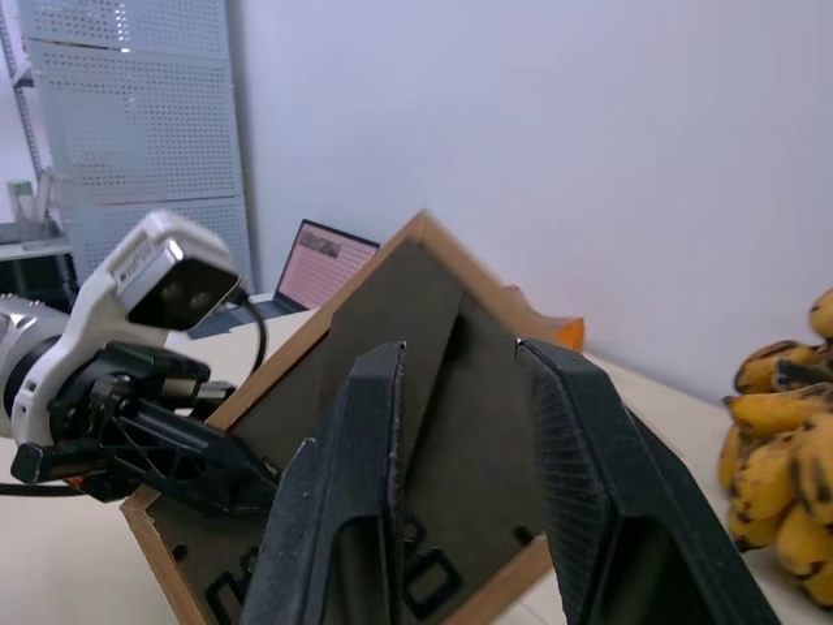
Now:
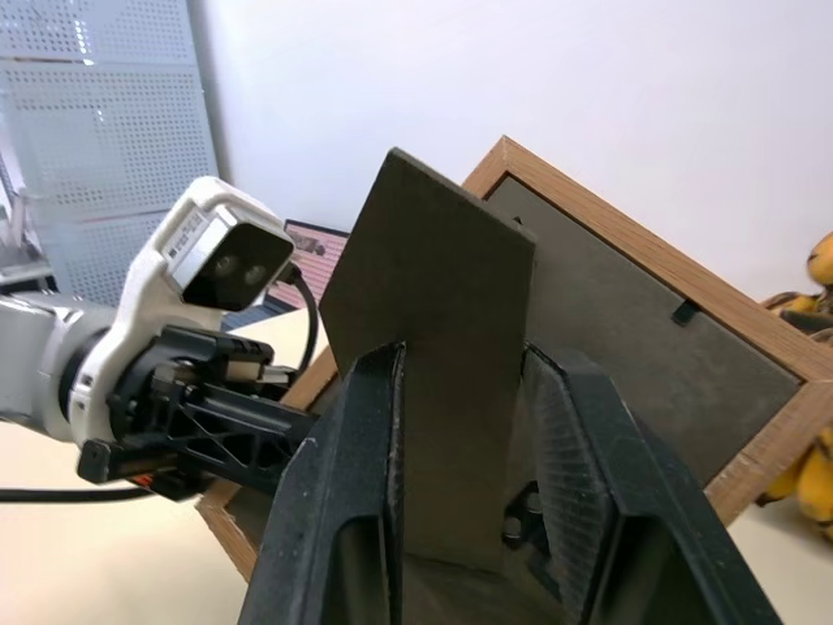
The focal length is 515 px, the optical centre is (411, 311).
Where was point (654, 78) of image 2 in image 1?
[674, 109]
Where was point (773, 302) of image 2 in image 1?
[772, 350]
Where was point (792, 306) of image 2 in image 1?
[790, 356]
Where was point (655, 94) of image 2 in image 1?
[674, 125]
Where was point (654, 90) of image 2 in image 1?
[673, 121]
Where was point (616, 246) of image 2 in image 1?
moved
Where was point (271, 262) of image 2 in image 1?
moved
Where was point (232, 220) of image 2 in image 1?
moved
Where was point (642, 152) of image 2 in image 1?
[656, 182]
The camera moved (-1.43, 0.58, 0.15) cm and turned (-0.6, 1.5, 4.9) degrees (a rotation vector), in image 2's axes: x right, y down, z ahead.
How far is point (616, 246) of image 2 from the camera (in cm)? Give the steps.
Same point in image 1: it moved, so can't triangulate
Depth by eye ≈ 14.8 cm
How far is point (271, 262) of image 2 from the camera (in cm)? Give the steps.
Same point in image 1: it moved, so can't triangulate
Depth by eye ≈ 20.5 cm
